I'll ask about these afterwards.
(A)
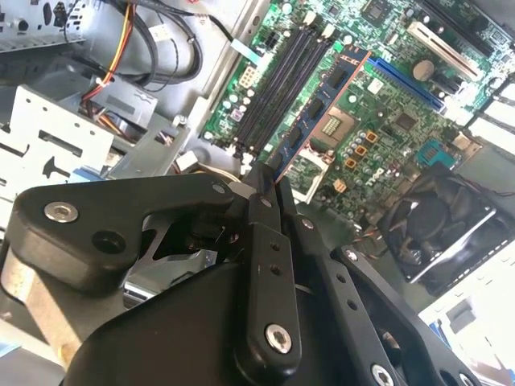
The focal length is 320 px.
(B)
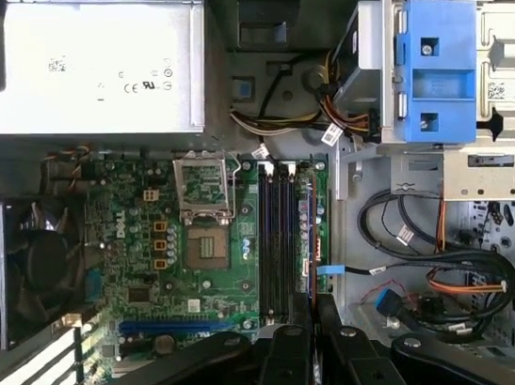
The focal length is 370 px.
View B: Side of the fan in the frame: left.
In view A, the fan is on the right.
